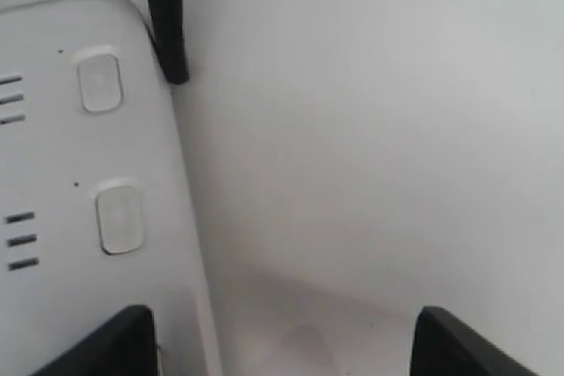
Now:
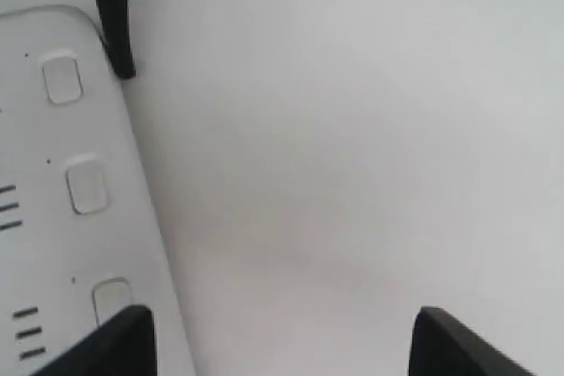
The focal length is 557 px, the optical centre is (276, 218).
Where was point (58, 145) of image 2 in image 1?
[89, 164]
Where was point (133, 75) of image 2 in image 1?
[186, 80]
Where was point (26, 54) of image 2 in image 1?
[60, 51]
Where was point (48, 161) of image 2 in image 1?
[75, 184]
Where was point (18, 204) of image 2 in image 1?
[36, 237]
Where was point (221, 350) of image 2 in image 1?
out of view
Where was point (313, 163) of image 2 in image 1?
[399, 198]
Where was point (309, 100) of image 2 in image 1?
[398, 118]
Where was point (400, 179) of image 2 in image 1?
[512, 225]
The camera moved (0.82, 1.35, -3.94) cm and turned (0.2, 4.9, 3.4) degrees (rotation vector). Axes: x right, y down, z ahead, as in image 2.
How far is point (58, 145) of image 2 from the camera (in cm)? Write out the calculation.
Same point in image 1: (89, 164)
Lens distortion: small
Without the rotation = (89, 164) rotated by (-0.2, -4.9, -3.4) degrees = (31, 177)
Disparity in y = 177 - 145 = 32 px
Pixels from centre = 177 - 218 = -41 px
Depth = (focal length × move down - pixels from centre × move ahead) / disparity = (557 × 1.35 - (-41) × (-3.94)) / 32 = (751.95 - 161.54) / 32 = 590.41 / 32 = 18.5 cm
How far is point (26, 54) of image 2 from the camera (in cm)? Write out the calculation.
Same point in image 1: (60, 51)
Lens distortion: small
Without the rotation = (60, 51) rotated by (-0.2, -4.9, -3.4) degrees = (-7, 62)
Disparity in x = -7 - 26 = -33 px
Pixels from centre = -7 - 276 = -283 px
Depth = (focal length × move right - pixels from centre × move ahead) / disparity = (557 × 0.82 - (-283) × (-3.94)) / (-33) = (456.74 - 1115.02) / (-33) = -658.28 / (-33) = 19.9 cm
